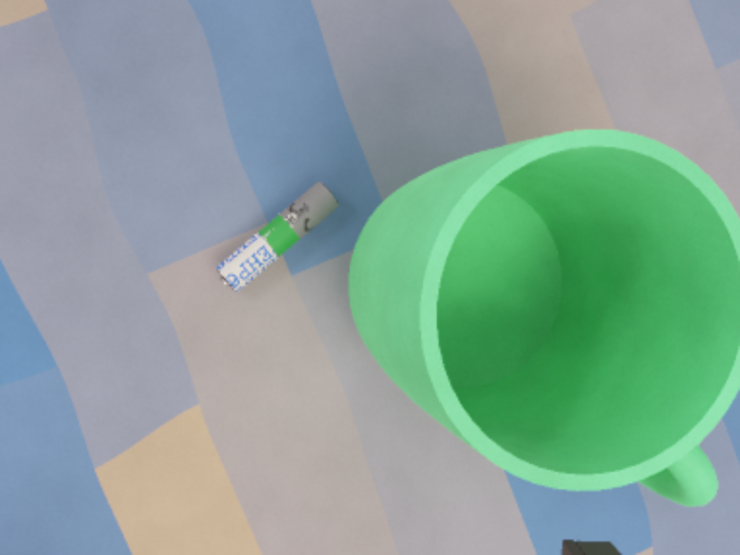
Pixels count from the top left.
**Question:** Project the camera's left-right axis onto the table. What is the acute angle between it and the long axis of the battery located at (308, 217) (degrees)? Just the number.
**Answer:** 39

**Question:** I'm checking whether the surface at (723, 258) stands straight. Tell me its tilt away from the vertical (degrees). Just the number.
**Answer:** 0

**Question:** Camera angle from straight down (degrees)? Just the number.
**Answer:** 14

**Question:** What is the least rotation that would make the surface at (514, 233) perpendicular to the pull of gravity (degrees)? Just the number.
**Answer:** 0

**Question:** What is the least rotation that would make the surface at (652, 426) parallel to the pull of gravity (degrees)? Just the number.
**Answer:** 0

